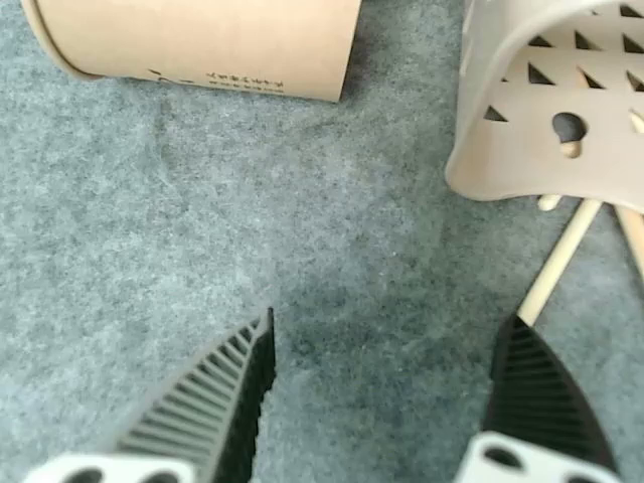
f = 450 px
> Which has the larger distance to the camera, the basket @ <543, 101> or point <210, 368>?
basket @ <543, 101>
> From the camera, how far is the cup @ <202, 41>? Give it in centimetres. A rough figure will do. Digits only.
12
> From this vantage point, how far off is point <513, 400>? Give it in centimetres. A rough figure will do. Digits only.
9
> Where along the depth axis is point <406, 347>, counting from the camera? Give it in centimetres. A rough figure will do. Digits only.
14
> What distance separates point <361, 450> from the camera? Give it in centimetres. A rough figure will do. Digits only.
13
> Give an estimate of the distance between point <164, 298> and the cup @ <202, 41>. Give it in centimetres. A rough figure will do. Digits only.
8
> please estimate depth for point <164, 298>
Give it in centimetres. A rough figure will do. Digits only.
14
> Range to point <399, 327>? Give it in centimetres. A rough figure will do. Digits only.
14
